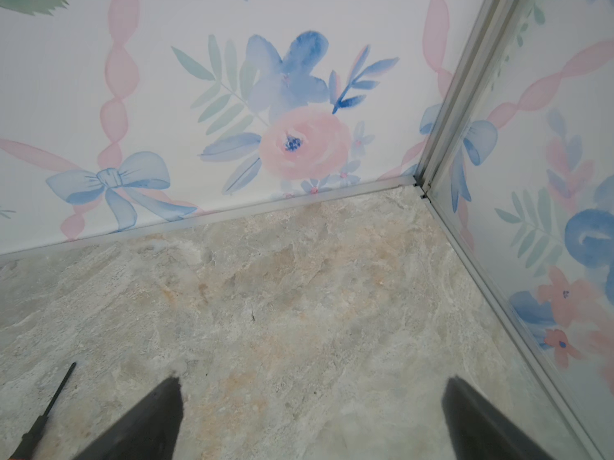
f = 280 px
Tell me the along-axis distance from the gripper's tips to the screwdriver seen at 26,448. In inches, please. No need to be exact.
4
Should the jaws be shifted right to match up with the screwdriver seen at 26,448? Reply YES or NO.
NO
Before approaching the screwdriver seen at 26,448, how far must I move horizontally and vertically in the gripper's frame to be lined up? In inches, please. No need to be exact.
left 11 / down 8
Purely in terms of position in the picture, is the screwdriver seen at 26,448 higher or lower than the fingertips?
lower
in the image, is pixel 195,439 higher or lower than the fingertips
lower
